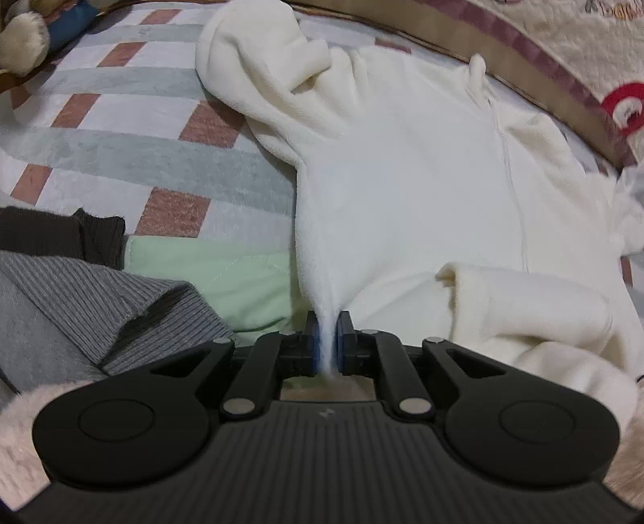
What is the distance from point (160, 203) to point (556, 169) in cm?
51.6

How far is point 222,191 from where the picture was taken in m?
0.31

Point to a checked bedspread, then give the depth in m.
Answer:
(120, 133), 0.306 m

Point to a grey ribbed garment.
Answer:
(79, 298)

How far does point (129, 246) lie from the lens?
9.95 inches

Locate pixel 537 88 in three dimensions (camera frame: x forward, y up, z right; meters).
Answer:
(0.470, 0.359, 0.471)

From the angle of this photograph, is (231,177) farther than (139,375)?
Yes

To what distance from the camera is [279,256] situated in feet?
0.89

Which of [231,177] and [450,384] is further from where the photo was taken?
[231,177]

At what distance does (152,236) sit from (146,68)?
306 mm

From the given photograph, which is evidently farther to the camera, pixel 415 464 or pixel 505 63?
pixel 505 63

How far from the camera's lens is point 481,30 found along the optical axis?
40.6cm

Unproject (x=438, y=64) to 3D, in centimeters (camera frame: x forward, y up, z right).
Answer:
(46.3, 35.2, 21.6)

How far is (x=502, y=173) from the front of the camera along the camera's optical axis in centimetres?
32.9

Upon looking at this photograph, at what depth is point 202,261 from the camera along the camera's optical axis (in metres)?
0.26

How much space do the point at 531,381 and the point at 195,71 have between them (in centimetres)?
49.0

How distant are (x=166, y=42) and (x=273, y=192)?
37.3 centimetres

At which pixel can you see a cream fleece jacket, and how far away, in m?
(406, 169), 0.302 m

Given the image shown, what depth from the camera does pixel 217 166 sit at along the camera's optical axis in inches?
12.46

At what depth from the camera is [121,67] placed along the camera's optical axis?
34.4cm
